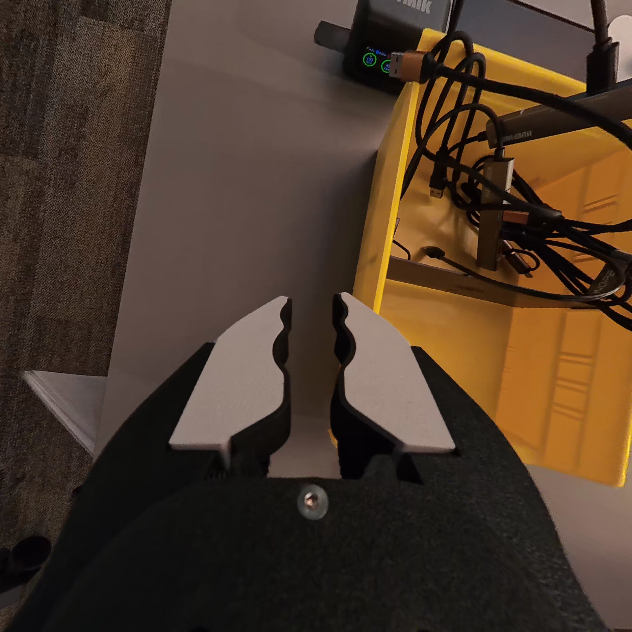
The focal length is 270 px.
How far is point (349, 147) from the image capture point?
0.882ft

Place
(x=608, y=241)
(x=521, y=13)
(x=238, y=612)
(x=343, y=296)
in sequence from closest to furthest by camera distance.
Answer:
(x=238, y=612) → (x=343, y=296) → (x=608, y=241) → (x=521, y=13)

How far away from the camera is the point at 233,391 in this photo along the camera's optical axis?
0.076m

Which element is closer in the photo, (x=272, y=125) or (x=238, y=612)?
(x=238, y=612)

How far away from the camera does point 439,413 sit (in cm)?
7.1

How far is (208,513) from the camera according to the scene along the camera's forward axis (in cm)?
4.7

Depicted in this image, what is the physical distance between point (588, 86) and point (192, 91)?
301 millimetres

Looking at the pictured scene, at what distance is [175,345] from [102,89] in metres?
1.192

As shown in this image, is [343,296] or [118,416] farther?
[118,416]

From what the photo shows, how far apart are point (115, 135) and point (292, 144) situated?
1033 mm

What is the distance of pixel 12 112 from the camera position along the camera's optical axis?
2.838 ft

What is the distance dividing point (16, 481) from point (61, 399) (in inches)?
35.33

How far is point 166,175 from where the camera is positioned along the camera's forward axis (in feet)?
0.799

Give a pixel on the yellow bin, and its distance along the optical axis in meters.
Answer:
(389,212), 0.170 meters

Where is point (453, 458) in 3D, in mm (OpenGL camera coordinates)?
(32, -33, -61)

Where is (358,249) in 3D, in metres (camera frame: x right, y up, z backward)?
(0.044, 0.068, -0.271)

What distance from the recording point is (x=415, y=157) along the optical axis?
215 mm

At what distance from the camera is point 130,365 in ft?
0.791
